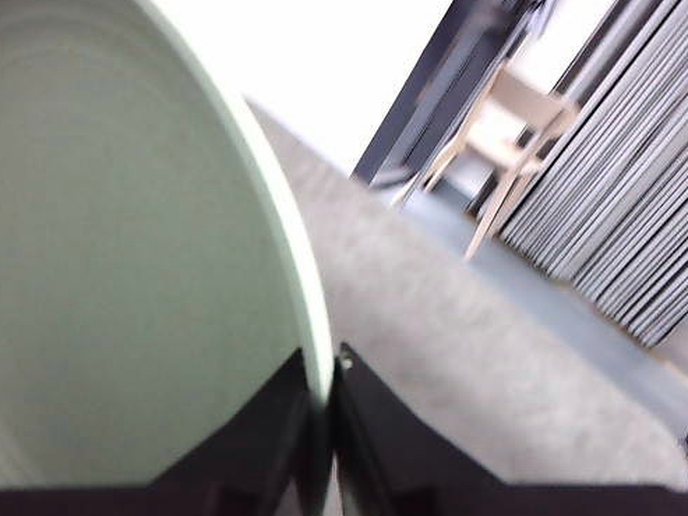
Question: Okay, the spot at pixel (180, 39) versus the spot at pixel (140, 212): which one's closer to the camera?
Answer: The spot at pixel (180, 39).

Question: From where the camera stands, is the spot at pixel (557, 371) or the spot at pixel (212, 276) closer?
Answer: The spot at pixel (212, 276).

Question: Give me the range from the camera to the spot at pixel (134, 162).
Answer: About 14.8 cm.

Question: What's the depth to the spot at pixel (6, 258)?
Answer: About 18.0 cm.

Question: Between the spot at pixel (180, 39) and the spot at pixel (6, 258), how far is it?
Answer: About 11.1 cm.

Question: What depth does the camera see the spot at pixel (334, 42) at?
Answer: About 115.9 cm.

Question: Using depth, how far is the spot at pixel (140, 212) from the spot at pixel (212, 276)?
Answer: About 2.5 cm.

